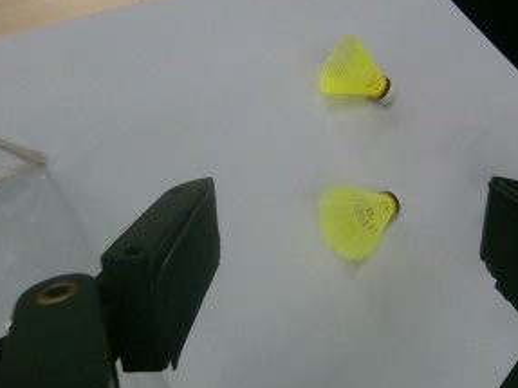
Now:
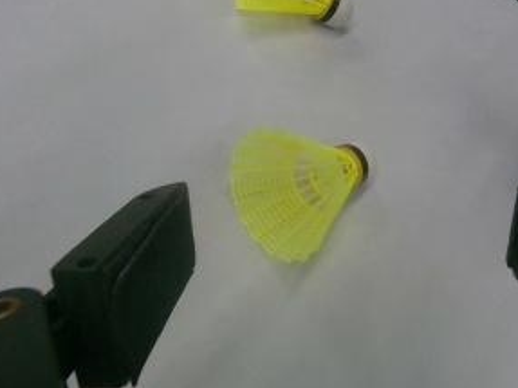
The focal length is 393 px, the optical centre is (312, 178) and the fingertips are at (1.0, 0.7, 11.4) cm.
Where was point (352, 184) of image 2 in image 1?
[390, 216]
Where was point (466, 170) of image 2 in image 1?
[465, 209]
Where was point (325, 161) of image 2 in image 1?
[373, 200]
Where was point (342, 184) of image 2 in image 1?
[383, 215]
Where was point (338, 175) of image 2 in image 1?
[381, 210]
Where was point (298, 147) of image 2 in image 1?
[357, 190]
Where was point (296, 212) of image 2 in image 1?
[354, 230]
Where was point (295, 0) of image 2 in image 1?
[359, 85]
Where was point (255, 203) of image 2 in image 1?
[331, 223]
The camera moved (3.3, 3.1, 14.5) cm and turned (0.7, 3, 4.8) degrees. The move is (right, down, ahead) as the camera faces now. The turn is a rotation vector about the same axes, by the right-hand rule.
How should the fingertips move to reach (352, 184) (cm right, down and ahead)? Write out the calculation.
Match in image 1: (390, 216)
Lens distortion: small
Without the rotation = (390, 216) rotated by (-0.7, -3, -4.8) degrees = (372, 215)
Parallax in y = 215 - 184 = 31 px
Pixels from centre = 215 - 178 = 37 px
Depth = (focal length · move down - pixels from centre · move ahead) / parallax = (393 · 3.1 - 37 · 14.5) / 31 = (1218.3 - 536.5) / 31 = 681.8 / 31 = 22.0 cm
Right of the camera = (x - centre x) · depth / focal length = (352 - 312) · 22.0 / 393 = 2.2 cm
Down from the camera = (y - centre y) · depth / focal length = (184 - 178) · 22.0 / 393 = 0.3 cm
From the fingertips = (right, down, depth) - fingertips = (2.2, 0.3, 22.0) - (1.0, 0.7, 11.4) = (1.2, -0.4, 10.6) cm
Would the fingertips close on that exact spot? no
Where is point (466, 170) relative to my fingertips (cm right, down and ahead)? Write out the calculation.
Match in image 1: (465, 209)
Lens distortion: small
Without the rotation = (465, 209) rotated by (-0.7, -3, -4.8) degrees = (444, 201)
Parallax in y = 201 - 170 = 31 px
Pixels from centre = 201 - 178 = 23 px
Depth = (focal length · move down - pixels from centre · move ahead) / parallax = (393 · 3.1 - 23 · 14.5) / 31 = (1218.3 - 333.5) / 31 = 884.8 / 31 = 28.5 cm
Right of the camera = (x - centre x) · depth / focal length = (466 - 312) · 28.5 / 393 = 11.2 cm
Down from the camera = (y - centre y) · depth / focal length = (170 - 178) · 28.5 / 393 = -0.6 cm
From the fingertips = (right, down, depth) - fingertips = (11.2, -0.6, 28.5) - (1.0, 0.7, 11.4) = (10.2, -1.3, 17.1) cm
Would the fingertips close on that exact spot? no
